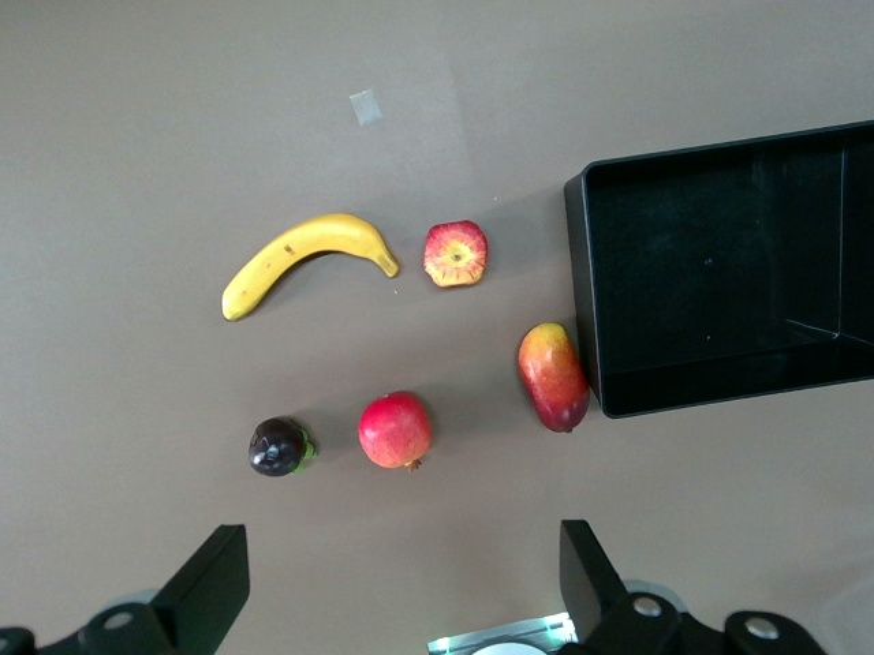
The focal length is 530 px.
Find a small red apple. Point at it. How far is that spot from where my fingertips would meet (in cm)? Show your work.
Where the fingertips would meet: at (408, 533), depth ≈ 16.4 cm
Small red apple: at (456, 246), depth ≈ 50.8 cm
Ahead = object depth − fingertip depth = 50.8 − 16.4 = 34.4 cm
Right of the fingertips ≈ 2.5 cm
Down from the fingertips ≈ -14.6 cm
Distance = √(ahead² + right² + down²) = √(34.4² + 2.5² + (-14.6)²) = 37.5 cm
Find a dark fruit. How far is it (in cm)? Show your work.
Position in the image: (280, 446)
Edge pixels: (249, 453), (309, 439)
Span in pixels = √((309 − 249)² + (453 − 439)²) = 62 px
Physical span ≈ 6.3 cm
Depth = focal length × physical span / span in pixels = 530 × 6.3 / 62 = 53.9 cm
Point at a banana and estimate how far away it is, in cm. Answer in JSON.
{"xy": [332, 232], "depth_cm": 52.6}
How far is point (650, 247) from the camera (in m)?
0.573
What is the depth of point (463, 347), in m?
0.592
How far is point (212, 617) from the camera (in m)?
0.127
